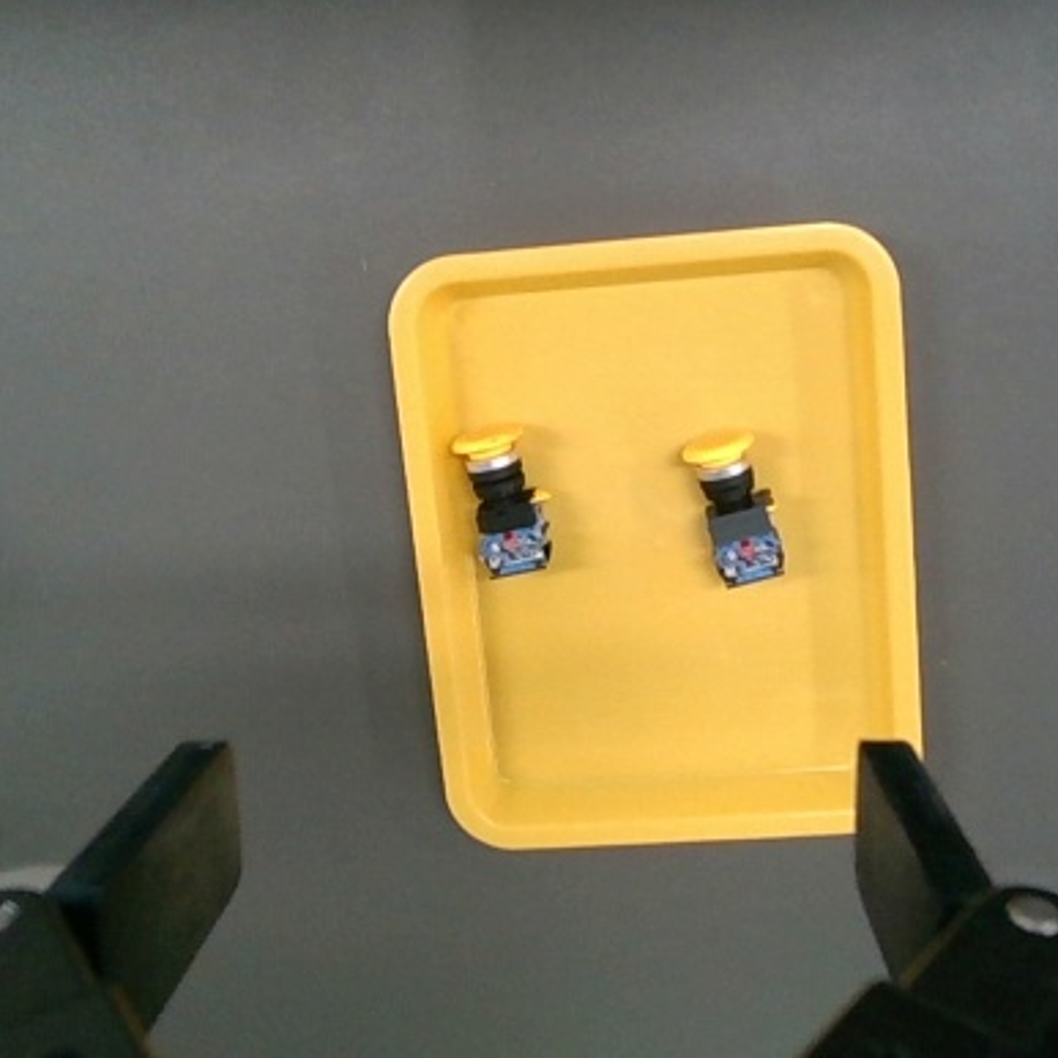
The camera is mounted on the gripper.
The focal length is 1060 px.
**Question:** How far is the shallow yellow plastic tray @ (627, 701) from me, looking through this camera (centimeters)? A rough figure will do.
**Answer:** I'd say 61 centimeters.

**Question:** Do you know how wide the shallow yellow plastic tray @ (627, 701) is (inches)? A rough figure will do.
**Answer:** 10 inches or so.

